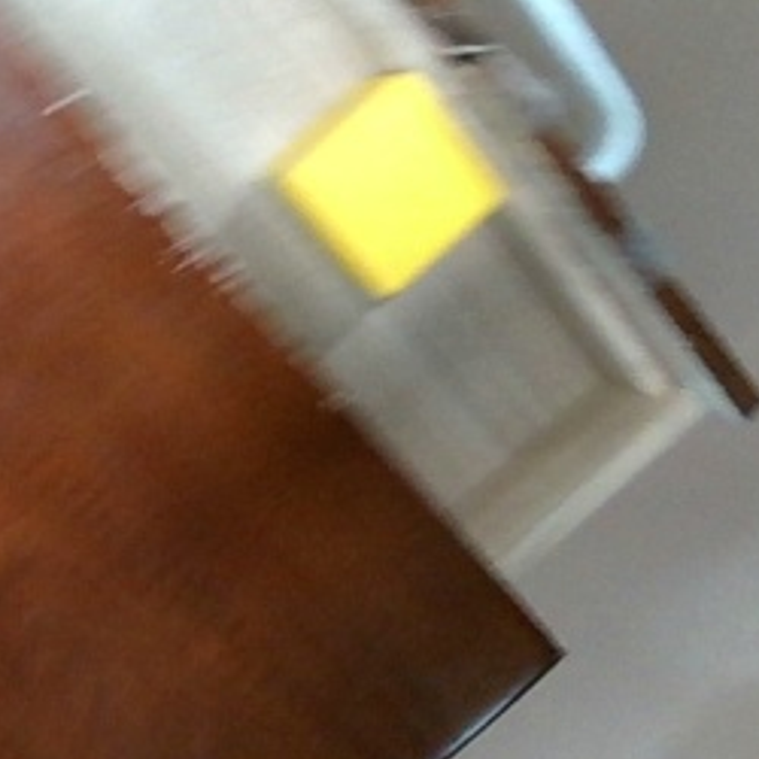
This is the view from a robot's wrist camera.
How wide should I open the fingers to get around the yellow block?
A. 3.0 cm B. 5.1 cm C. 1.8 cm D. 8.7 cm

B. 5.1 cm

